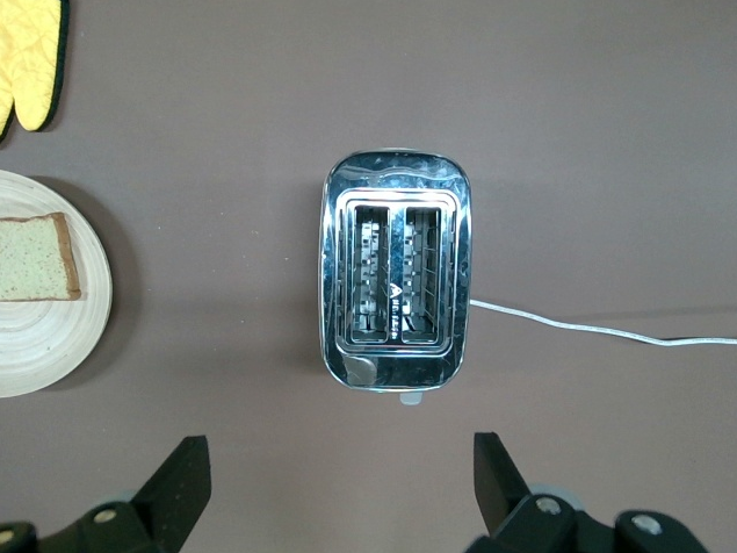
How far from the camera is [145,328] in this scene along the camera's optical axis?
0.646 m

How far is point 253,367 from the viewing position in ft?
2.136

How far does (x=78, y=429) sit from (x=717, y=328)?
0.955 meters

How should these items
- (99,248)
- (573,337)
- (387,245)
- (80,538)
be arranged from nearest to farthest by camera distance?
(80,538), (387,245), (99,248), (573,337)

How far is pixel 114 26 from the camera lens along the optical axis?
1.986 feet

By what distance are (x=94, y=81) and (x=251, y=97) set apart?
0.215 metres

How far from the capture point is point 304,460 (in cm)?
66.5

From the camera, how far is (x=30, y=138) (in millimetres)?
619

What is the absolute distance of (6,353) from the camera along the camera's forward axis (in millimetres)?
628

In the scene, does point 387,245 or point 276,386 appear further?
point 276,386

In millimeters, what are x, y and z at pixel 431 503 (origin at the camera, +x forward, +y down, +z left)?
(674, 343, -95)

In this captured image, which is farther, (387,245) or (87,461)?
(87,461)

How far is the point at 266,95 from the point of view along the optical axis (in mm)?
616

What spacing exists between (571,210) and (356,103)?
13.29 inches

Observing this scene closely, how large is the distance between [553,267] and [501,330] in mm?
116

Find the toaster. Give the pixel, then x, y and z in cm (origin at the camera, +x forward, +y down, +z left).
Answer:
(395, 287), at (46.3, 1.1, -2.7)

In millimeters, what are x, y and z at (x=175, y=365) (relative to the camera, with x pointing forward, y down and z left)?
(650, 129, 280)

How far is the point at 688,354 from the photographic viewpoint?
655 millimetres
